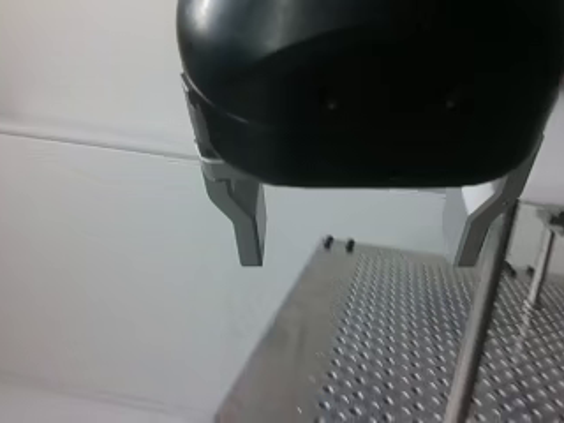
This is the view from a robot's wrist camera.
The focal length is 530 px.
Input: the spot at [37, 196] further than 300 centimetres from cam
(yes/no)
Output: no
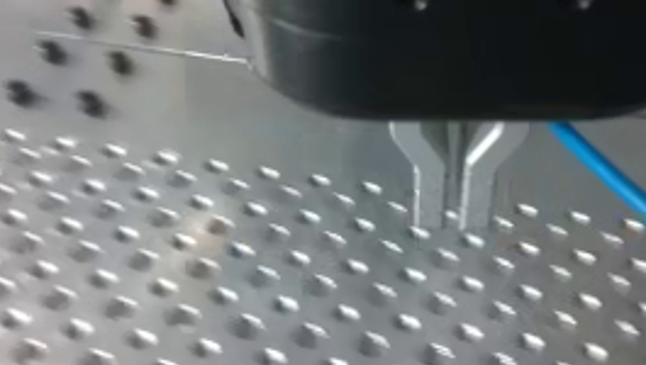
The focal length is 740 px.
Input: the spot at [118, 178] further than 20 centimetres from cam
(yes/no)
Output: yes
